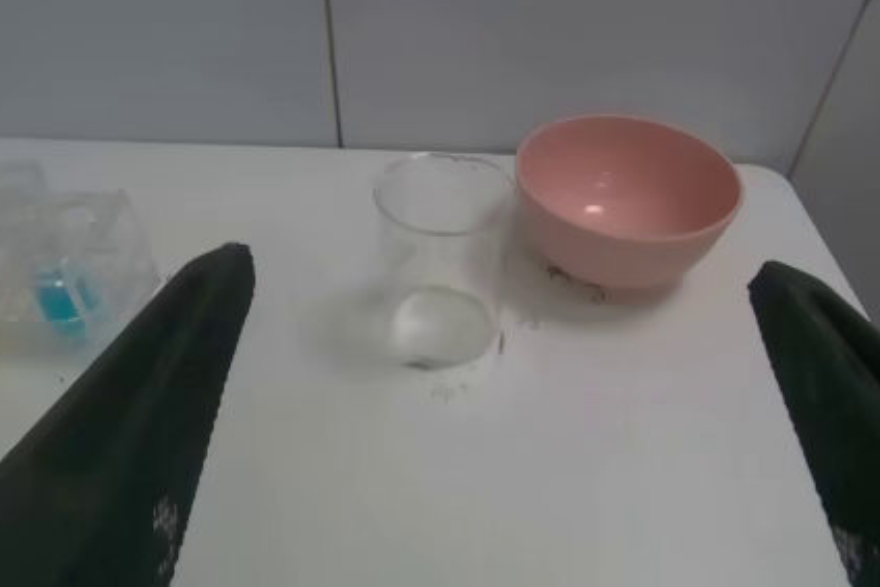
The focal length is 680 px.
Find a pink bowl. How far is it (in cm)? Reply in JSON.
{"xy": [627, 185], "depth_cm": 50.5}
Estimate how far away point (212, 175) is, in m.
0.555
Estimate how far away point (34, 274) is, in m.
0.376
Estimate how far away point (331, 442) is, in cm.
37.3
